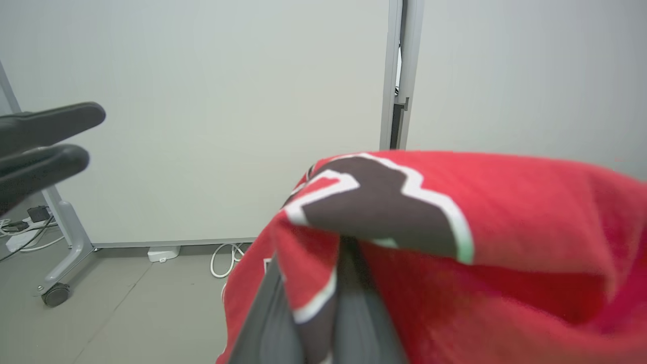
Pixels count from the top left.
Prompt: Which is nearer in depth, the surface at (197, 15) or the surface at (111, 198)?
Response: the surface at (197, 15)

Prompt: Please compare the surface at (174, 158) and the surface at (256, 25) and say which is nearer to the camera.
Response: the surface at (256, 25)

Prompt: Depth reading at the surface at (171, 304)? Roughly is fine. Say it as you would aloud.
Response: sixty-seven centimetres

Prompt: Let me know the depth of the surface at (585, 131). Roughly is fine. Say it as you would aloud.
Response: sixty-seven centimetres

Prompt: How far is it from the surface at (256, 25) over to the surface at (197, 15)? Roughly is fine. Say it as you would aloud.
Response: thirteen centimetres

